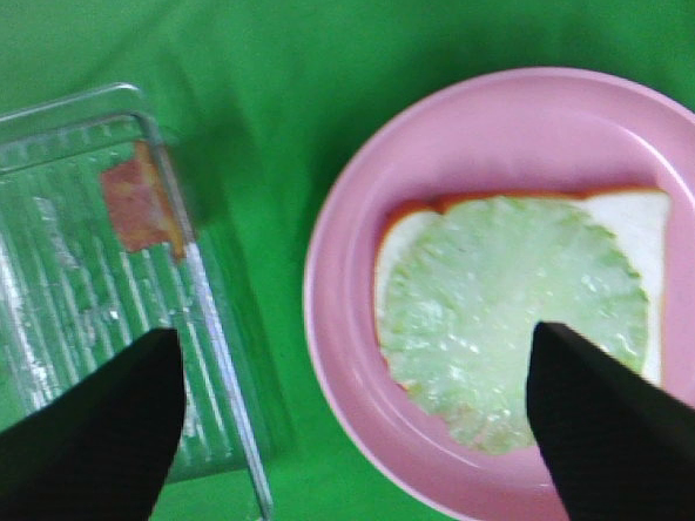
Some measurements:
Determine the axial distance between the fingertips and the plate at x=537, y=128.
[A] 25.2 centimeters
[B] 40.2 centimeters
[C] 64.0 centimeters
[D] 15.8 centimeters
[D]
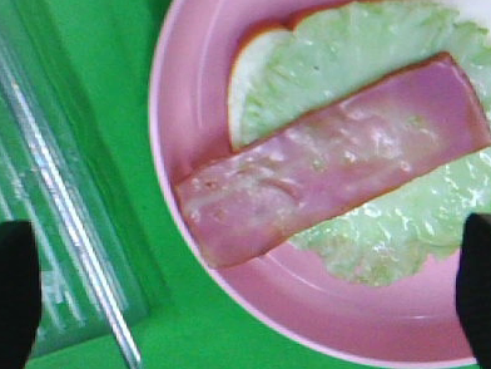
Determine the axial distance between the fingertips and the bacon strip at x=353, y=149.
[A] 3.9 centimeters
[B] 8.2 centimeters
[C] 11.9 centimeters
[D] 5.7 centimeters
[C]
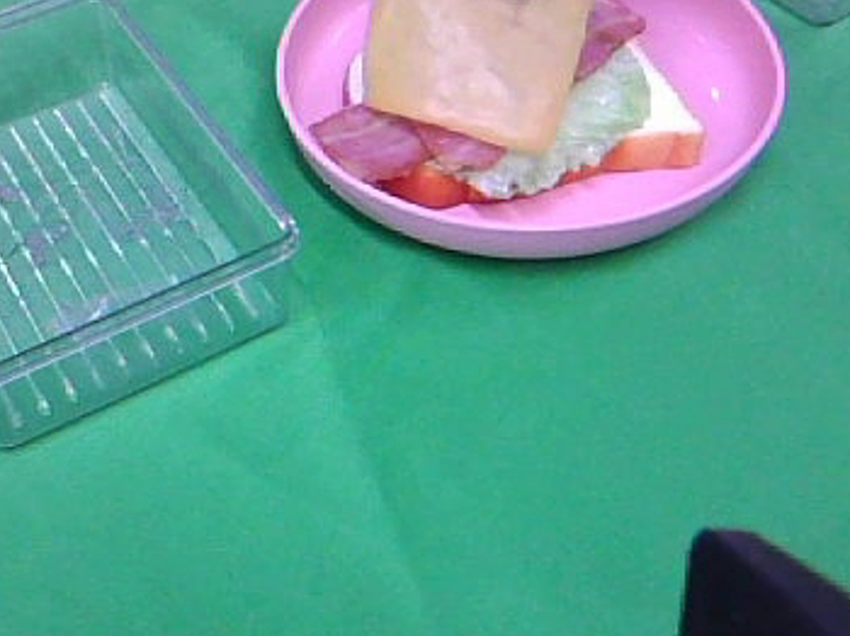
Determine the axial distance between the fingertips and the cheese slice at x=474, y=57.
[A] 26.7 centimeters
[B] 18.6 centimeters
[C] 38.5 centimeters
[C]
